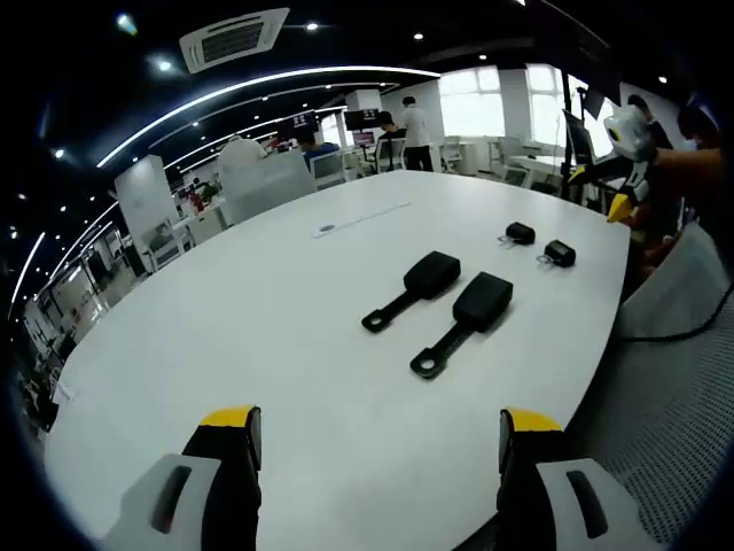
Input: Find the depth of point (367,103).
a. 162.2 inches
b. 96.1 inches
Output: a. 162.2 inches
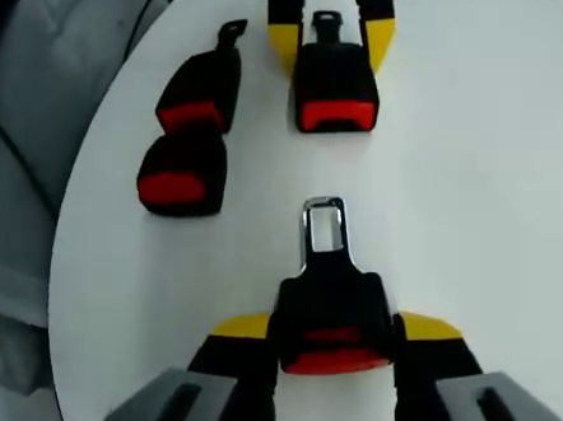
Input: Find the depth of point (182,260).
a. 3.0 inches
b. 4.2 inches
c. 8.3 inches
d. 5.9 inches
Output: d. 5.9 inches
